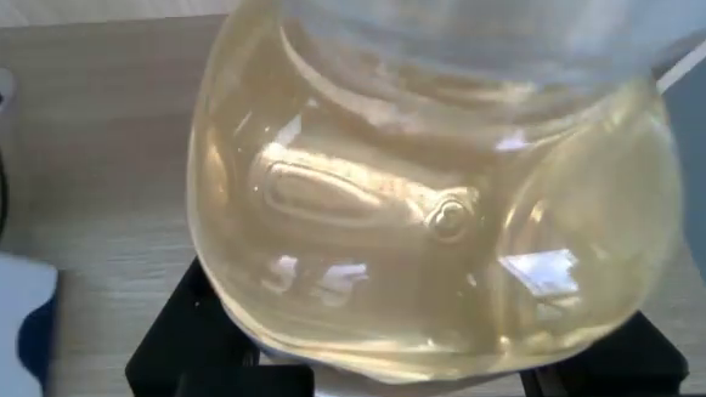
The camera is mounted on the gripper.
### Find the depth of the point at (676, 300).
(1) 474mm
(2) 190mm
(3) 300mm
(3) 300mm

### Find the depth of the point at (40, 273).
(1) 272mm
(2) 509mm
(1) 272mm

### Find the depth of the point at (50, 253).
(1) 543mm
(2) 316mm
(2) 316mm

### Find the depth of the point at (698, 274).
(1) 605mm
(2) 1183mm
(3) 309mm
(3) 309mm

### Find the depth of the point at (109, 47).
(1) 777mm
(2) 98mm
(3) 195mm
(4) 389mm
(4) 389mm

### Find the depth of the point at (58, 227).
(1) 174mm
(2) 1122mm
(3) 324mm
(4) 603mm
(3) 324mm

